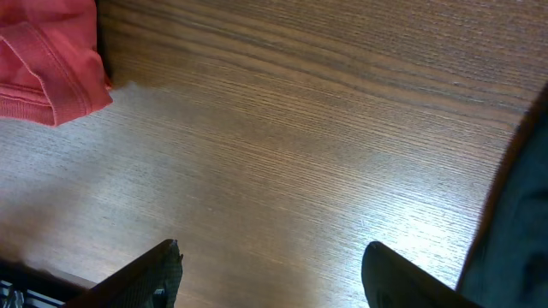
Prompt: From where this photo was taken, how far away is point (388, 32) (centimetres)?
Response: 19.5 centimetres

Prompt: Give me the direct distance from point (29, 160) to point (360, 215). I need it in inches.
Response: 14.0 inches

